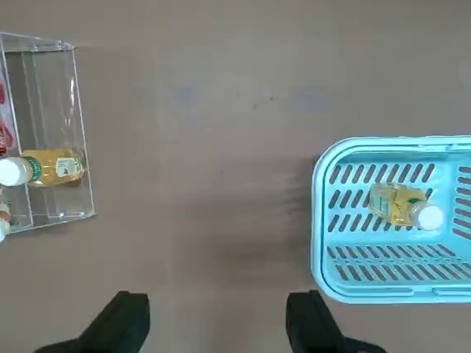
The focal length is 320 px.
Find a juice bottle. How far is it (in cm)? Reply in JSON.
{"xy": [40, 168], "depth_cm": 49.5}
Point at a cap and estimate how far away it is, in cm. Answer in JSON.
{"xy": [10, 171], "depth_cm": 45.0}
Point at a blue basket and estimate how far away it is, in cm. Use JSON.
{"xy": [367, 259], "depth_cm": 55.4}
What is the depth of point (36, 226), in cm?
60.1
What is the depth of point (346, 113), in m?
0.586
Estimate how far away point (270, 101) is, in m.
0.584
